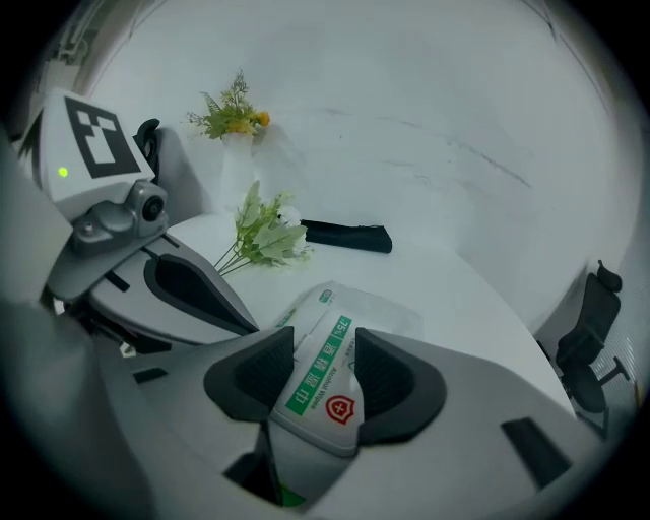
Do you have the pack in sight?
yes

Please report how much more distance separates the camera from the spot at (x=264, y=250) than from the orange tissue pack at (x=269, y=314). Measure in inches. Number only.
not visible

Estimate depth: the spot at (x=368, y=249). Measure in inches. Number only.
13.2

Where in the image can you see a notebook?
not found

